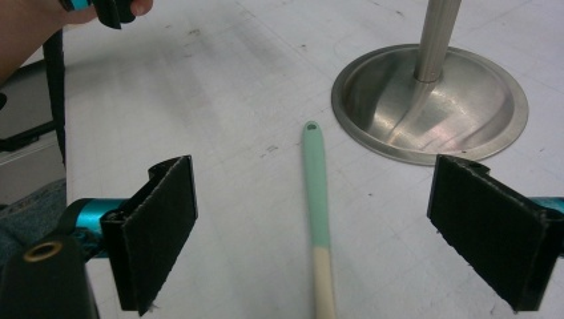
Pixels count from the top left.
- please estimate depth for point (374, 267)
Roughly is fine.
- 16 cm.
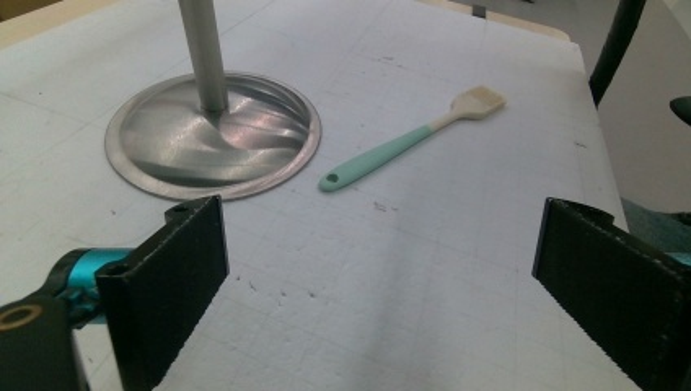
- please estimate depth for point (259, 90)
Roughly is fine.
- 29 cm.
